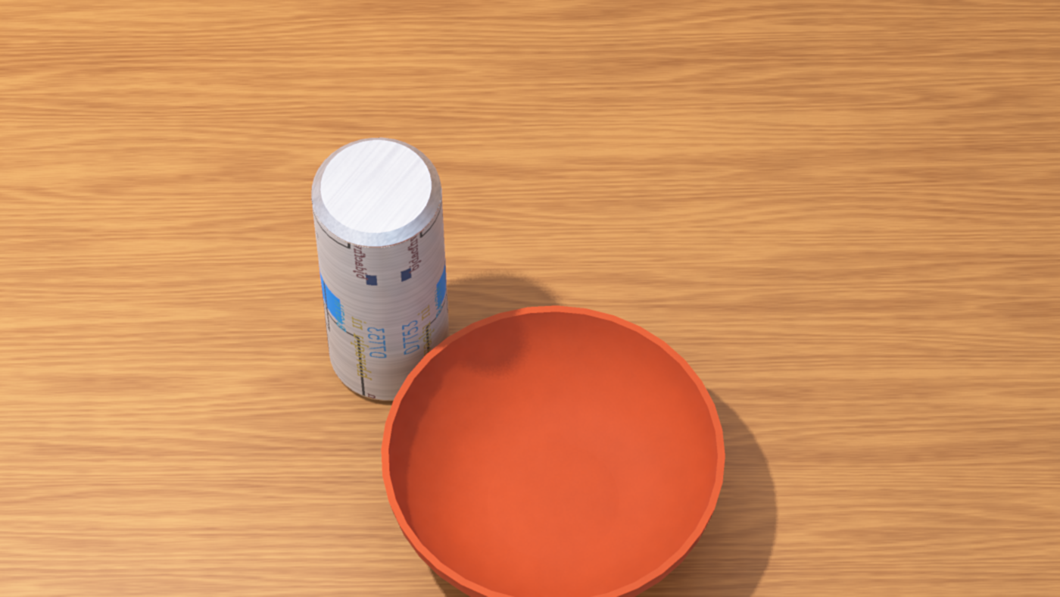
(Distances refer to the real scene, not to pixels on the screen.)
[INFO] measured distance the point at (248, 78) to the point at (183, 457): 0.2 metres
[INFO] the bowl at (553, 456) distance from lens: 1.5 metres
[INFO] 3D distance between the point at (148, 92) and the point at (275, 457): 0.2 metres
[INFO] measured depth of the can at (380, 262): 1.4 metres
[INFO] the point at (149, 210) z-depth: 1.5 metres
[INFO] straight-line distance the bowl at (553, 456) to the point at (149, 210): 0.2 metres
[INFO] the point at (148, 92) distance to camera: 1.6 metres
[INFO] estimated depth of the point at (183, 457): 1.5 metres
